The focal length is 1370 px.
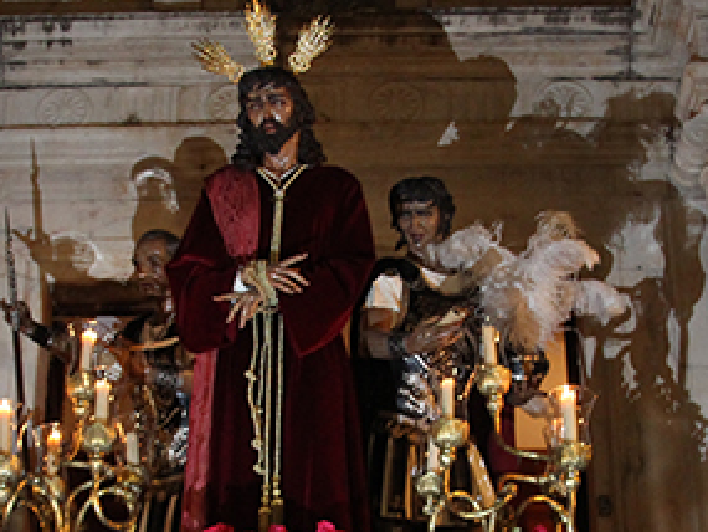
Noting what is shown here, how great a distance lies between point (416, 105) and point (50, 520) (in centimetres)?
368

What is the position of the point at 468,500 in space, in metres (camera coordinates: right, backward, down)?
(0.46, -5.49, 0.95)

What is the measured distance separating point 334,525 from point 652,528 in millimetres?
2575

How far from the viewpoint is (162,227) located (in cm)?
806

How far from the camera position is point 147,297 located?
7.02 metres

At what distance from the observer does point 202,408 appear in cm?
592

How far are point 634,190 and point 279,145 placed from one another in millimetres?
2687

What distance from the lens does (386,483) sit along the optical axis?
601cm

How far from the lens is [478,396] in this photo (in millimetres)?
6500

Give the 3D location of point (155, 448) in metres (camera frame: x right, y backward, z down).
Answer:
(-0.93, -6.35, 0.86)

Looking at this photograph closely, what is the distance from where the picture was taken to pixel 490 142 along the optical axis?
27.0 ft

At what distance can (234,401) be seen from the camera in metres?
5.88

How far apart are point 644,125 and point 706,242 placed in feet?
2.85

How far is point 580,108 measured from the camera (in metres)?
8.30

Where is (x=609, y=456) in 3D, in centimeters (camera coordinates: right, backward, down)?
(137, -730, 102)

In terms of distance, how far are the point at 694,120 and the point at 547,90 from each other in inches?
41.1

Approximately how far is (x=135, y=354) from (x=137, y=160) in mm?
1940

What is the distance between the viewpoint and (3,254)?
7.93 metres
